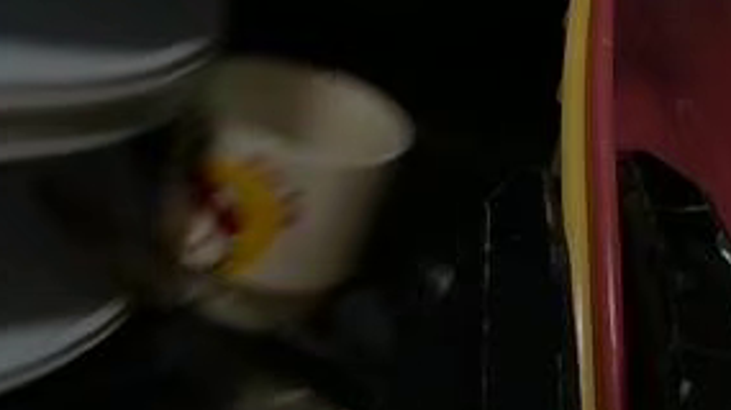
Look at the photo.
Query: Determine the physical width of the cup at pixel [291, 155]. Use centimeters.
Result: 6.9
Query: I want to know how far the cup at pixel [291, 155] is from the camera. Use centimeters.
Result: 35.5
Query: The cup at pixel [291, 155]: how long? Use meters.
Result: 0.107
